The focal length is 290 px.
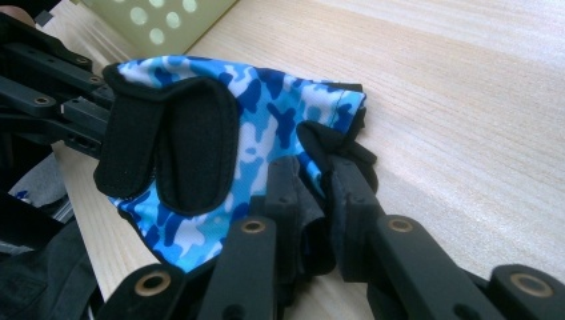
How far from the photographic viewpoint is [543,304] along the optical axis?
0.048 metres

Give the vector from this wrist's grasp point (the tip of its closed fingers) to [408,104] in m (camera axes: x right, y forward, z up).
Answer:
(0.043, 0.007, 0.029)

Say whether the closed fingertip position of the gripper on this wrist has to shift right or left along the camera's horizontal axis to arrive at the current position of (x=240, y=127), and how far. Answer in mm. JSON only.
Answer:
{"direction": "left", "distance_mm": 22}

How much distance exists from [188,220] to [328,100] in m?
0.060

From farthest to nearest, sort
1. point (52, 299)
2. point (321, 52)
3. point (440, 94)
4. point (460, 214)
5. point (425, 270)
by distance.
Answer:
point (52, 299) → point (321, 52) → point (440, 94) → point (460, 214) → point (425, 270)

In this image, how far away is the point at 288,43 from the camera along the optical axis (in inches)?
6.60

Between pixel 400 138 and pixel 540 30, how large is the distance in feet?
0.221

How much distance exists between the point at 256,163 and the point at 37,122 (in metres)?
0.100

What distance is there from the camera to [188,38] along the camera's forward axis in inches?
7.78

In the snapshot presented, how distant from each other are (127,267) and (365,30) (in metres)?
0.168

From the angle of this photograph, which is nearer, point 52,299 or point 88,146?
point 88,146

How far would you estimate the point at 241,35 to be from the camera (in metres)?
0.190

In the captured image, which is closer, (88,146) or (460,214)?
(460,214)

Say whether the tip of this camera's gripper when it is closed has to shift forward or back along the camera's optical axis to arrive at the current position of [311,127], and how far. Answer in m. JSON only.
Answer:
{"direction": "back", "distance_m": 0.020}

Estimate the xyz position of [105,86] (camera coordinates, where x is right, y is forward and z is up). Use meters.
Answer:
(-0.094, 0.153, 0.039)

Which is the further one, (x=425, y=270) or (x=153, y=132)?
(x=153, y=132)

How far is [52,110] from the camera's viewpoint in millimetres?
124

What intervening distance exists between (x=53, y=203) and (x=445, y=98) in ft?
5.218

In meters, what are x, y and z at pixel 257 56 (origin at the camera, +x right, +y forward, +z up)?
(-0.014, 0.173, 0.062)

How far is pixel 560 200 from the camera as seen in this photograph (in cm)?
8.5

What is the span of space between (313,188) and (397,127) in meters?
0.053

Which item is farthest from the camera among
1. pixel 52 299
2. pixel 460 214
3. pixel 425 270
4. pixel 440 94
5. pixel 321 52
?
pixel 52 299

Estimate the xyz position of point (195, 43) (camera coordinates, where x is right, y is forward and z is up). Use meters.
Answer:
(-0.062, 0.207, 0.084)

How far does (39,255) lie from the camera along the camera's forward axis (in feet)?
0.969

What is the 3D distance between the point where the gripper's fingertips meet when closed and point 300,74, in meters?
0.065

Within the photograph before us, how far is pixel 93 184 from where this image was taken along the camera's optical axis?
18.1 centimetres

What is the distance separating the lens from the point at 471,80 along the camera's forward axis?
0.371ft
